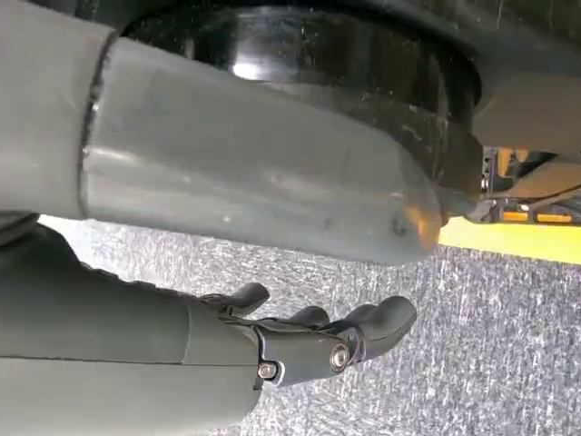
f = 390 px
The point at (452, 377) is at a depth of 34.0 cm.
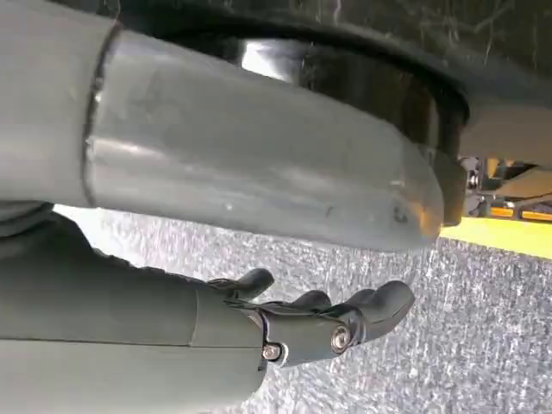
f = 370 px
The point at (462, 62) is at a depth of 7.8 cm.
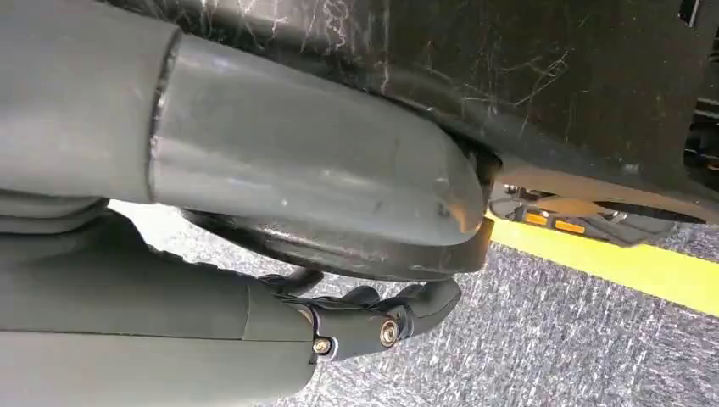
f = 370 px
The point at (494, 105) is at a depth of 8.2 cm.
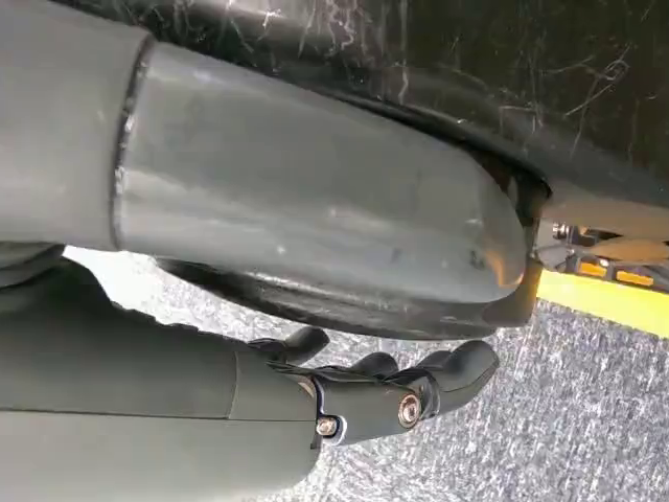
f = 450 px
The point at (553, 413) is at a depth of 33.6 cm.
